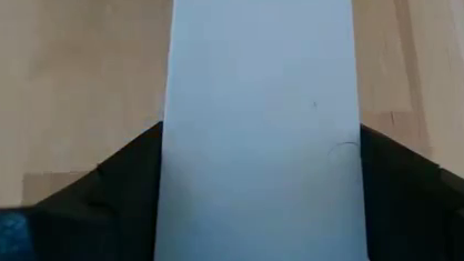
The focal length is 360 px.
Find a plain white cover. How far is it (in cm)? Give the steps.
Pixel: (260, 201)
Edges: (164, 118), (357, 118)
Span in the image = 357 − 164 = 193 px
Actual span ≈ 4.8 cm
Depth = focal length × actual span / span in the image = 360 × 4.8 / 193 = 9.0 cm
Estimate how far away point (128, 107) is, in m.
0.19
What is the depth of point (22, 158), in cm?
17.4
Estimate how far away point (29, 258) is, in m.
0.04
